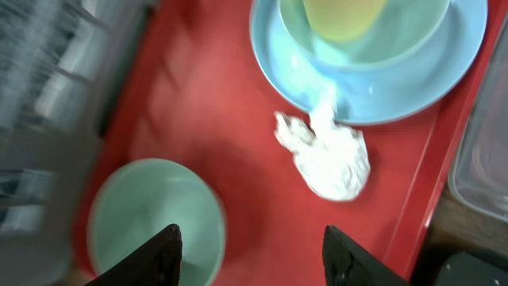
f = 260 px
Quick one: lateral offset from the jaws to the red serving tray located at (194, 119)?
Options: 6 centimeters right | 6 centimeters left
6 centimeters left
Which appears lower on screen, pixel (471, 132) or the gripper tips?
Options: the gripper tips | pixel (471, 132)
the gripper tips
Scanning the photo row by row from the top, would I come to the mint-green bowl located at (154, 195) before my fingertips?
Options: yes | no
yes
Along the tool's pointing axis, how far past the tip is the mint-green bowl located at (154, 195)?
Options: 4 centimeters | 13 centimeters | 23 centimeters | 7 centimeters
13 centimeters
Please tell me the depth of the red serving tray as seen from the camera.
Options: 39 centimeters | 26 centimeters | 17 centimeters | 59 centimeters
26 centimeters
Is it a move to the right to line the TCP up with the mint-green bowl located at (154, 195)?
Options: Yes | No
No
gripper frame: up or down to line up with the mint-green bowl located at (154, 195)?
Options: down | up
down
